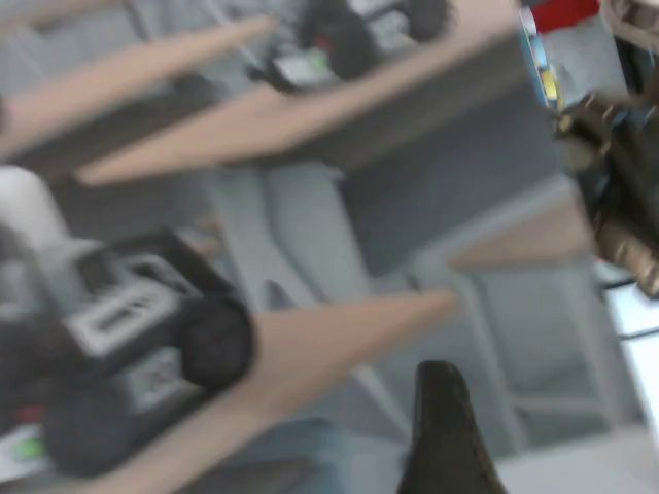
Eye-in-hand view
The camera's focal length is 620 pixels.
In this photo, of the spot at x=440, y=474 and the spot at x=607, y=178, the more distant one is the spot at x=607, y=178.
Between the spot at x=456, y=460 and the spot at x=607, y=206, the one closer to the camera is the spot at x=456, y=460.
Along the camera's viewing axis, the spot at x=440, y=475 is 0.076 m out.
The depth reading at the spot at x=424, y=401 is 0.096 m.
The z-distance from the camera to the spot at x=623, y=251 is 0.238 m.
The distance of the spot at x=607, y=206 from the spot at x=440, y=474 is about 0.206 m.
